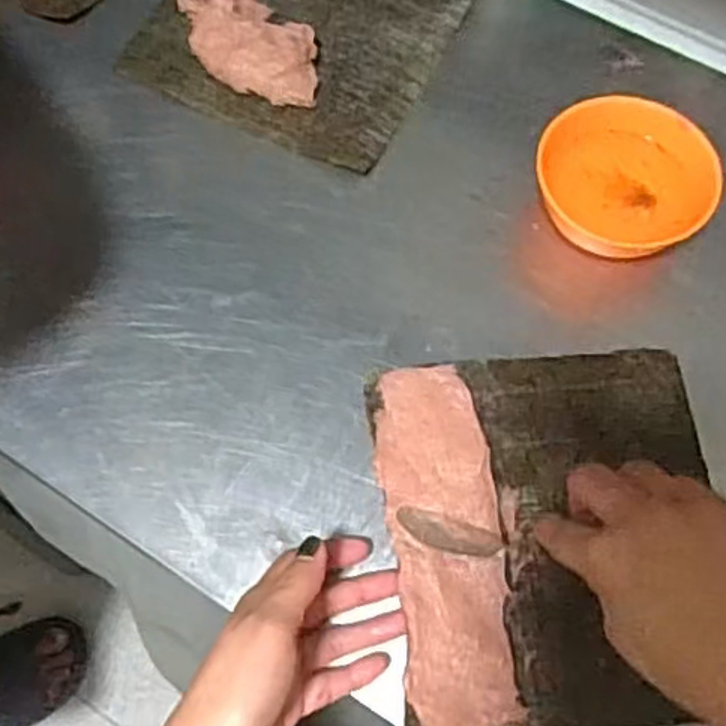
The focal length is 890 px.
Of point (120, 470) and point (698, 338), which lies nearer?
point (120, 470)

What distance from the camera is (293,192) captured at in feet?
1.88

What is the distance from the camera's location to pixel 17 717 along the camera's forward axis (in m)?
1.19

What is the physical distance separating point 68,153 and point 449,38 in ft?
0.91

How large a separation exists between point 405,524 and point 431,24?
1.204 feet

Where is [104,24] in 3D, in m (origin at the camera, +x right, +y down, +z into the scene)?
(-0.183, -0.239, 0.616)

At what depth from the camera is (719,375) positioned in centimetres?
53.6

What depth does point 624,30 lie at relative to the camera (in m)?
0.65

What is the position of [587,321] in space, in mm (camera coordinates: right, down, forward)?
(135, -25, 544)

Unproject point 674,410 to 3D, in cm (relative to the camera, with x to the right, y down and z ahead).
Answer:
(18.0, 2.7, 52.4)

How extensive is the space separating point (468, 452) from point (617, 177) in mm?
211

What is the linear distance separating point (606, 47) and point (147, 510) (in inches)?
17.50

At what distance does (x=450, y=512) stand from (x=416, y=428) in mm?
51

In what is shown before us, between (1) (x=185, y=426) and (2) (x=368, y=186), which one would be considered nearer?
(1) (x=185, y=426)

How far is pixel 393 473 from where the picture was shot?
0.49m

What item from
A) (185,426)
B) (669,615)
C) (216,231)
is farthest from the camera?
(216,231)

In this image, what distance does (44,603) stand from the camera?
48.87 inches

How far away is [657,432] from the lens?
0.52m

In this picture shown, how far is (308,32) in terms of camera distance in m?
0.60

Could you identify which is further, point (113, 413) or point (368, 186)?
point (368, 186)

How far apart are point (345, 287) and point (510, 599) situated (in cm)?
20.8

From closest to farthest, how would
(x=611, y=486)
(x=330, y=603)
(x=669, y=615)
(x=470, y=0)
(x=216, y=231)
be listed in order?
(x=669, y=615), (x=611, y=486), (x=330, y=603), (x=216, y=231), (x=470, y=0)

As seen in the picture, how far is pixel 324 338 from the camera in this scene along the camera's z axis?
0.54 metres
